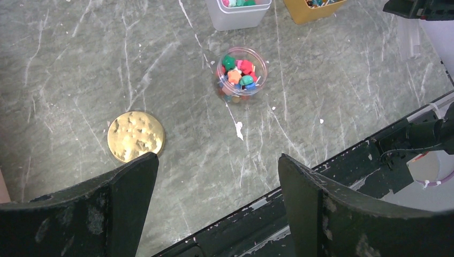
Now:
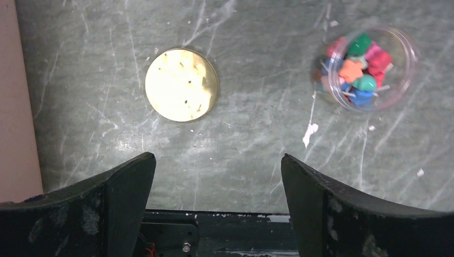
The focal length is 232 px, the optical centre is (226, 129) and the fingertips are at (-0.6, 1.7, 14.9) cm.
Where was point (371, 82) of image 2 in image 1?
[249, 78]
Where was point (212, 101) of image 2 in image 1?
[163, 137]
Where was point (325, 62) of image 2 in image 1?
[219, 80]
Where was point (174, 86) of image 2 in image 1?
[131, 138]
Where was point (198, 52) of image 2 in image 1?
[138, 111]
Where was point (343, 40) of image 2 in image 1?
[219, 65]
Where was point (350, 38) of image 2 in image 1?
[221, 61]
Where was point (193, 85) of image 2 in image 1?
[144, 132]
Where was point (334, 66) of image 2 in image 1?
[223, 79]
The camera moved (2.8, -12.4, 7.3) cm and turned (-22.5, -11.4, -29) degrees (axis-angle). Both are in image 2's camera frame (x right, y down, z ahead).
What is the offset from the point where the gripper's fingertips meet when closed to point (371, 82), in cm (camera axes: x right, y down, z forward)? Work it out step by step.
Match in image 1: (249, 78)
Lens distortion: small
Without the rotation = (249, 78) rotated by (22.5, 11.4, 29) degrees = (358, 2)
Disparity in y = 2 - 82 = -80 px
Pixels from centre = 2 - 129 = -127 px
Depth = (focal length * move down - pixels from centre * move ahead) / disparity = (232 * (-12.4) - (-127) * 7.3) / (-80) = (-2876.8 - (-927.1)) / (-80) = -1949.7 / (-80) = 24.4 cm
Right of the camera ~ 15.4 cm
Down from the camera ~ -5.0 cm
Offset = (right, down, depth) - fingertips = (15.4, -5.0, 24.4) - (-0.6, 1.7, 14.9) = (16.0, -6.7, 9.5) cm
Between the fingers? no
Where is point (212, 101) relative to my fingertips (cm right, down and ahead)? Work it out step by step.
Match in image 1: (163, 137)
Lens distortion: small
Without the rotation = (163, 137) rotated by (22.5, 11.4, 29) degrees = (234, 25)
Disparity in y = 25 - 101 = -76 px
Pixels from centre = 25 - 129 = -104 px
Depth = (focal length * move down - pixels from centre * move ahead) / disparity = (232 * (-12.4) - (-104) * 7.3) / (-76) = (-2876.8 - (-759.2)) / (-76) = -2117.6 / (-76) = 27.9 cm
Right of the camera = (x - centre x) * depth / focal length = (212 - 226) * 27.9 / 232 = -1.7 cm
Down from the camera = (y - centre y) * depth / focal length = (101 - 129) * 27.9 / 232 = -3.4 cm
Offset = (right, down, depth) - fingertips = (-1.7, -3.4, 27.9) - (-0.6, 1.7, 14.9) = (-1.1, -5.1, 13.0) cm
Between the fingers? no
